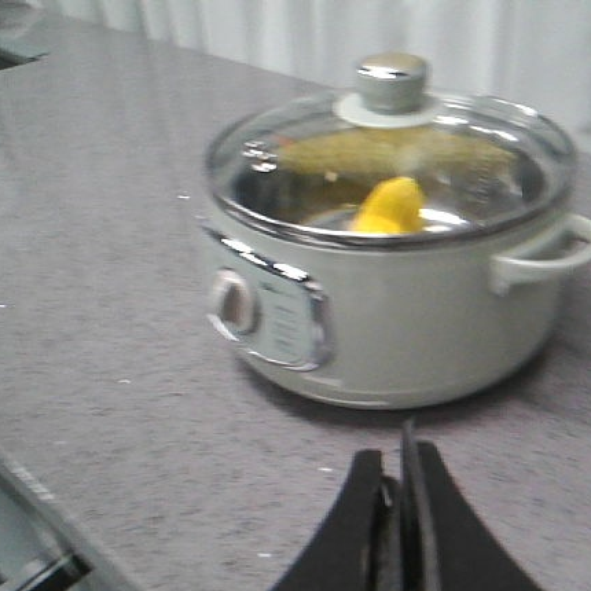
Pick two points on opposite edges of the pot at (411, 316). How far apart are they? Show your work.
True size ≈ 25.7 cm
Edge pixels: (215, 327), (573, 148)
Size in pixels = sqrt((573 - 215)^2 + (327 - 148)^2) = 400 px
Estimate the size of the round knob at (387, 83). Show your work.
True size ≈ 4.2 cm
Edge pixels: (356, 83), (425, 83)
Size in pixels = 425 - 356 = 69 px
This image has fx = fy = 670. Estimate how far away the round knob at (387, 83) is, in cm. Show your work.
Distance from the camera = focal length * true size / size in pixels = 670 * 4.2 / 69 = 40.8 cm
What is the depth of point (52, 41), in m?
1.185
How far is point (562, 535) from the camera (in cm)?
36.8
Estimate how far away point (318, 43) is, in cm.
94.6
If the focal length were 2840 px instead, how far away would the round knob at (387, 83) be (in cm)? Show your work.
Distance from the camera = focal length * true size / size in pixels = 2840 * 4.2 / 69 = 172.9 cm
